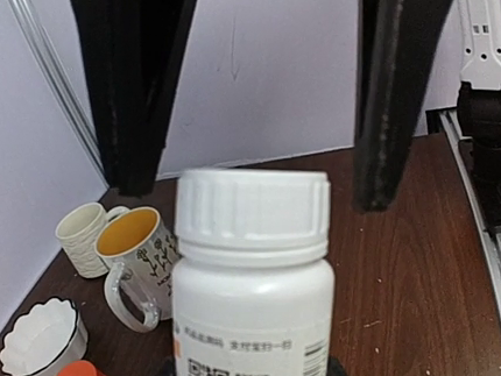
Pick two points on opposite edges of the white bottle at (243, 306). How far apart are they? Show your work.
Physical size ≈ 2.9 cm
Opposite edges: (173, 306), (331, 306)
Apparent size = 331 - 173 = 158 px
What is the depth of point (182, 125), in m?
0.784
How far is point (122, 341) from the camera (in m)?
0.446
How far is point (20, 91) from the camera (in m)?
0.698
